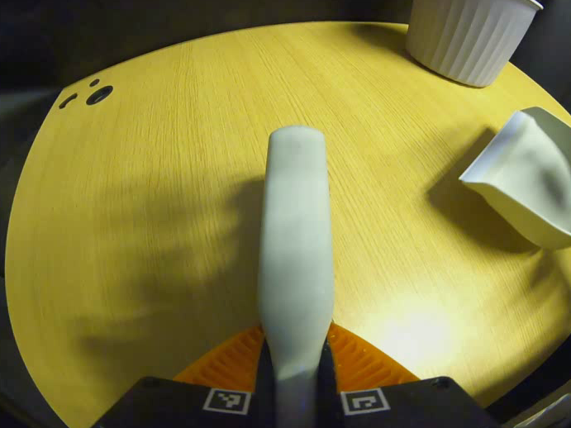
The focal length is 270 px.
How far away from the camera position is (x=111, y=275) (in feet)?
0.604

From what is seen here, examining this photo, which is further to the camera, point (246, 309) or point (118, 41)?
point (118, 41)

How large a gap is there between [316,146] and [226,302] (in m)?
0.134

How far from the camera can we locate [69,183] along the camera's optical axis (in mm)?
225

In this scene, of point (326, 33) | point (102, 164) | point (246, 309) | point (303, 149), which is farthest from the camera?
point (326, 33)

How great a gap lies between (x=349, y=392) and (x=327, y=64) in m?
0.376

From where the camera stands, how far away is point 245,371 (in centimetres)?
9.0

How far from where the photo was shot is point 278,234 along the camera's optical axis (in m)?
0.113

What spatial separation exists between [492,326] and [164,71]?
520 mm

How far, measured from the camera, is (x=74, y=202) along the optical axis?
215mm

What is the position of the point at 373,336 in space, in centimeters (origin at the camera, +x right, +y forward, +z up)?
(6.2, 16.3, -10.0)

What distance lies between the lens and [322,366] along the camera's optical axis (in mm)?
94

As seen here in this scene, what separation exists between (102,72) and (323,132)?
0.431 meters

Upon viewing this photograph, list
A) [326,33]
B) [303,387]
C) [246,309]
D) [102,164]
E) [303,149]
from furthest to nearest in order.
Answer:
[326,33] > [102,164] > [246,309] > [303,149] > [303,387]

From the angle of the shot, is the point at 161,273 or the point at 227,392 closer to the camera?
the point at 227,392

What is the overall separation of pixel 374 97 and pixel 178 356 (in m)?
0.349

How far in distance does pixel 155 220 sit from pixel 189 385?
16.8 cm

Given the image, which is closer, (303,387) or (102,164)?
(303,387)

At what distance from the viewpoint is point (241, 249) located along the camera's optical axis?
0.639 ft

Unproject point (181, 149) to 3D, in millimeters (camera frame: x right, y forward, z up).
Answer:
(-102, 237, 70)

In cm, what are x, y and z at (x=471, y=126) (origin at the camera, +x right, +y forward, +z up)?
(23.2, 25.3, 12.3)

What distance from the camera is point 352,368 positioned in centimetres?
9.0

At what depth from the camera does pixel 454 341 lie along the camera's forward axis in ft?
0.507
